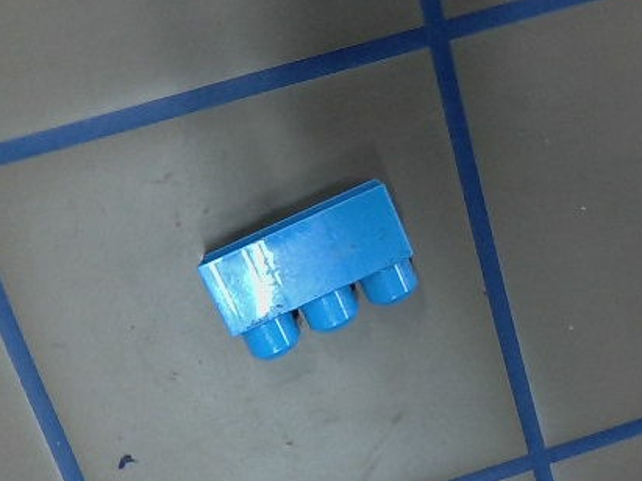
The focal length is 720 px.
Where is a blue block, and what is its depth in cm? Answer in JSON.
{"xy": [302, 264], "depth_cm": 33.7}
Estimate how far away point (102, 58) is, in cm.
33.6
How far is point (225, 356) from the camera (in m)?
0.373
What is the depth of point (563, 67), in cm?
36.2
